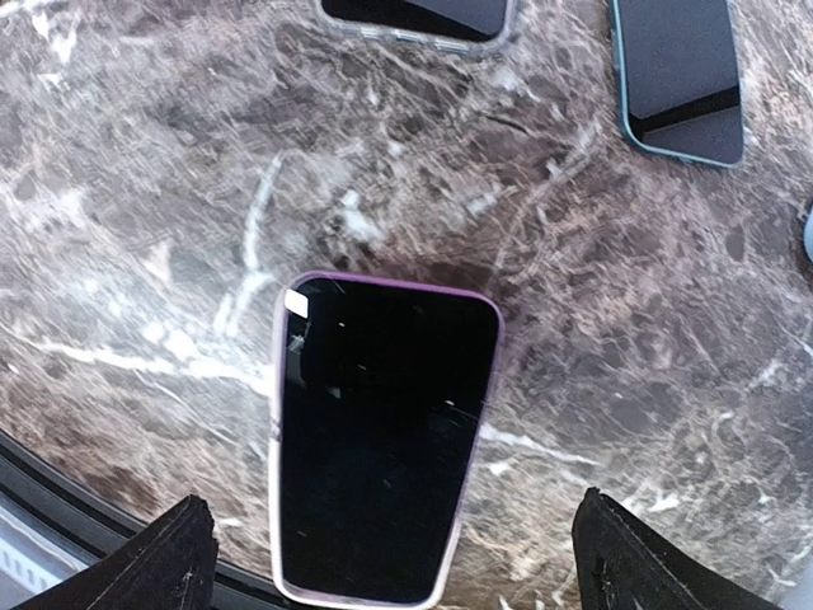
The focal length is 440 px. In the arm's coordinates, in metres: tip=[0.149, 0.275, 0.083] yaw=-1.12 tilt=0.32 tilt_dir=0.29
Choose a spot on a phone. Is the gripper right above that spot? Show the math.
Phone: pixel (385, 361)
Spot straight below the gripper: (388, 435)
Offset right in the image ≈ 0.000 m
Offset up in the image ≈ 0.028 m
Image right, in the arm's axes = (cos(yaw), sin(yaw)) = (cos(-1.12), sin(-1.12)) = (0.436, -0.900)
Image up, in the arm's axes = (-sin(yaw), cos(yaw)) = (0.900, 0.436)
Move = offset right × image right + offset up × image up = 0.000 × (0.436, -0.900) + 0.028 × (0.900, 0.436) = (0.025, 0.012) m
Target = tip + move = (0.149, 0.275) + (0.025, 0.012) = (0.174, 0.287) m
Length of the move = √(0.025² + 0.012²) = 0.028 m
Lined up (within 0.02 m)? 0.028 ≥ 0.02, so no
